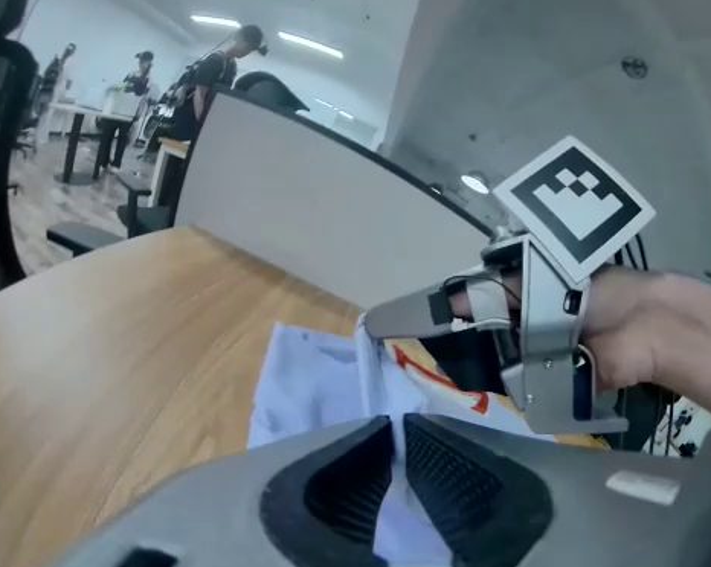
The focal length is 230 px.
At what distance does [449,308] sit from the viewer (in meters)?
0.124

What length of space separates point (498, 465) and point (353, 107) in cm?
510.9

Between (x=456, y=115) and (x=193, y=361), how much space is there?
4.691 metres

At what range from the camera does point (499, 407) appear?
1.039 ft

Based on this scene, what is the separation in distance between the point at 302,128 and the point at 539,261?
0.376 meters

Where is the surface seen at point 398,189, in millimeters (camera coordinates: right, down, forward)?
(67, -152, 357)

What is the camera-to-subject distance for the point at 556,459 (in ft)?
0.140

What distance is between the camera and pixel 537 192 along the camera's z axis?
9.0 centimetres

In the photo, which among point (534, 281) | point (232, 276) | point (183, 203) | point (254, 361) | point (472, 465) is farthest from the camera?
point (183, 203)

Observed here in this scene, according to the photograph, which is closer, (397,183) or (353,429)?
(353,429)

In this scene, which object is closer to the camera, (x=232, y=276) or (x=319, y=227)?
(x=232, y=276)

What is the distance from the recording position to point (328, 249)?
0.398m

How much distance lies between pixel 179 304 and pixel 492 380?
0.300 metres

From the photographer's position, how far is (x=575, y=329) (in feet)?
0.247

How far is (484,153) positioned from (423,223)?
490.5cm

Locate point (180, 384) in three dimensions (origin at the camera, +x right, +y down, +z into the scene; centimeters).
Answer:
(-13.6, 7.3, 14.9)

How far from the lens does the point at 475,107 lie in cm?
287.7

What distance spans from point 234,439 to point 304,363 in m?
0.101

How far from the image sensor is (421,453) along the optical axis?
0.082m

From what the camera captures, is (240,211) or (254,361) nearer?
(254,361)

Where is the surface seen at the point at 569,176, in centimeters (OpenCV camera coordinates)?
(10.5, -5.8, 8.3)

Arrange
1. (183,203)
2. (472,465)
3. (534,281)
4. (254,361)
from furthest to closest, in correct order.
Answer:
(183,203)
(254,361)
(534,281)
(472,465)

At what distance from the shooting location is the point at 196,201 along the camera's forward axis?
377mm
